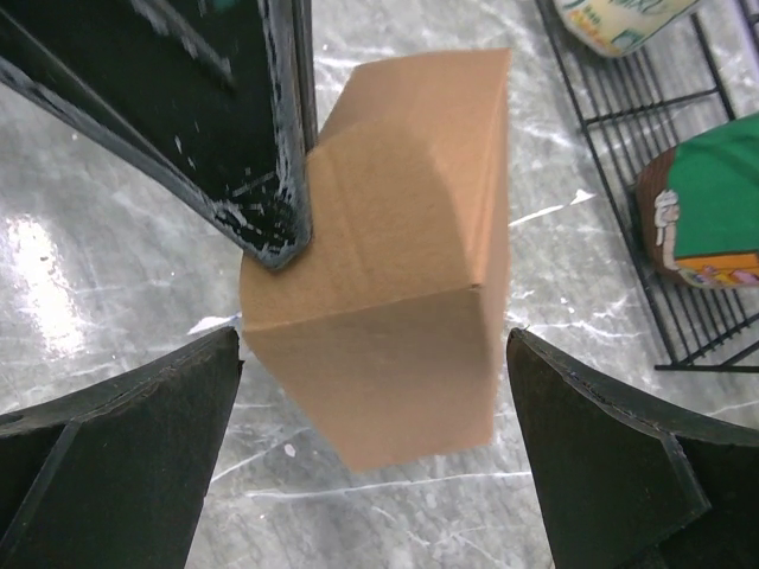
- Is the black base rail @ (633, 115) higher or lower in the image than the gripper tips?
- Higher
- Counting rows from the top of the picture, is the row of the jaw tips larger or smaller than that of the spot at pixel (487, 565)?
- Smaller
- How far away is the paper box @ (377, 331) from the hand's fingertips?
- 3.2cm
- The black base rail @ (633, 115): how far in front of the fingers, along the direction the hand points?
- 29.7cm
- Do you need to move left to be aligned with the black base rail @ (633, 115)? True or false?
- False
